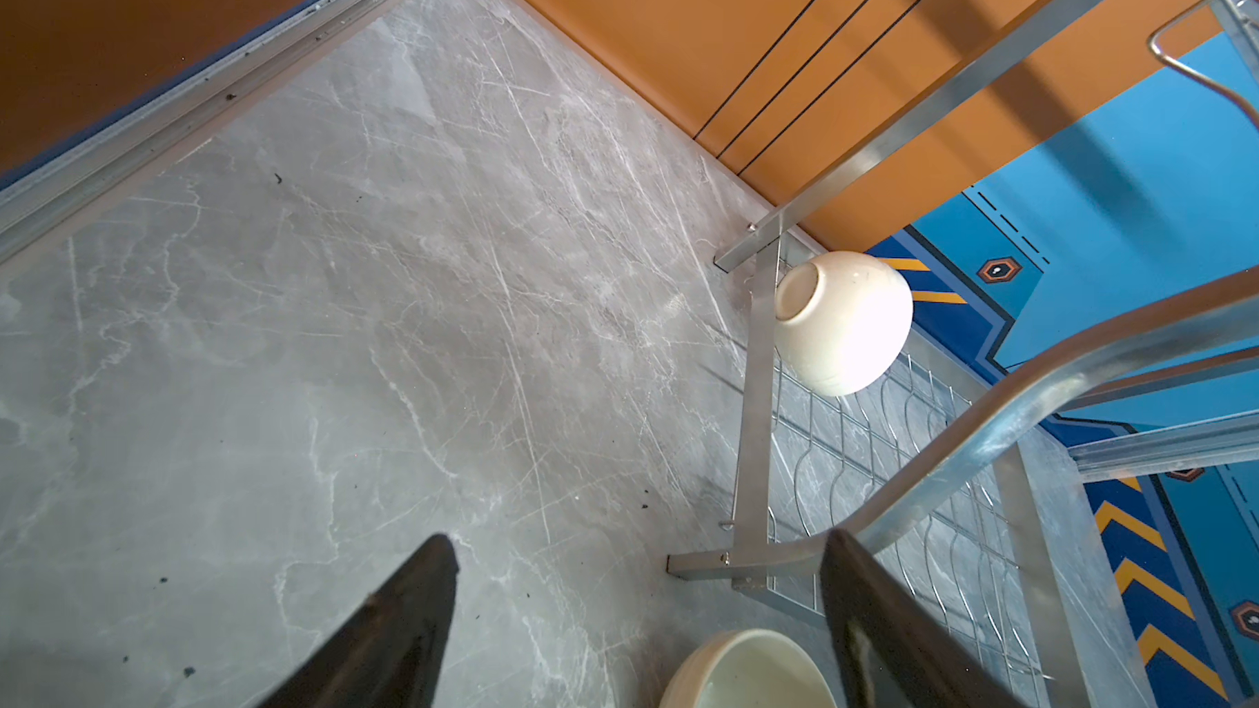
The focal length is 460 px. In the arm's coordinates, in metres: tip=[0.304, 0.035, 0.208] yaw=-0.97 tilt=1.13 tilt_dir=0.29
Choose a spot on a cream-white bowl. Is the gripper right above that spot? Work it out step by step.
Cream-white bowl: at (843, 299)
Where the gripper would land: (433, 590)
Offset right in the image ≈ 0.222 m
Offset up in the image ≈ 0.172 m
Image right, in the arm's axes = (cos(yaw), sin(yaw)) = (cos(-0.97), sin(-0.97)) = (0.565, -0.825)
Image up, in the arm's axes = (-sin(yaw), cos(yaw)) = (0.825, 0.565)
Move = offset right · image right + offset up · image up = 0.222 · (0.565, -0.825) + 0.172 · (0.825, 0.565) = (0.267, -0.086) m
New position = tip + move = (0.304, 0.035) + (0.267, -0.086) = (0.571, -0.051) m
Distance to move = √(0.267² + (-0.086)²) = 0.281 m
Lined up (within 0.02 m)? 0.281 ≥ 0.02, so no
